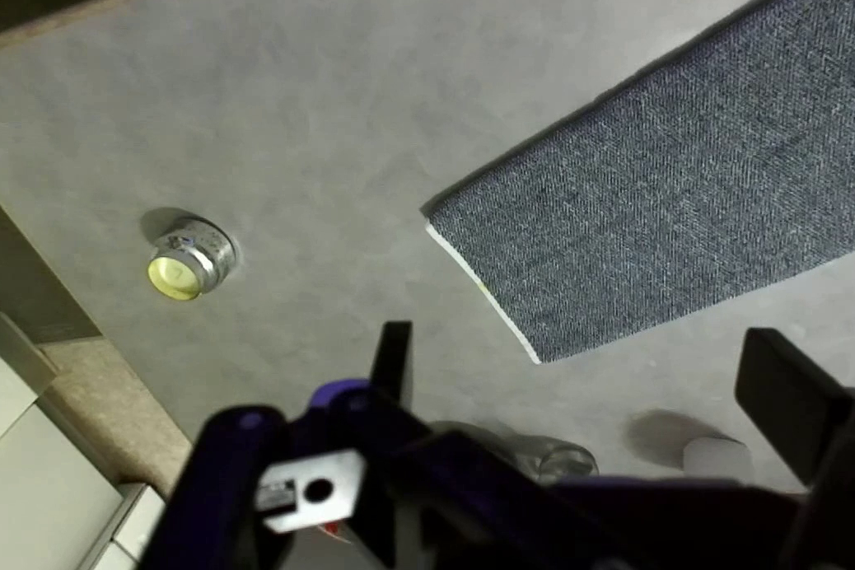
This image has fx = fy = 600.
> Q: distance between the round silvery jar at [205, 249] and the grey table at [313, 100]? Use mm. Tell me briefly.
Roughly 197 mm in a straight line.
> Tell me how wide the round silvery jar at [205, 249] is. Use mm. Tell me briefly.
About 94 mm across.
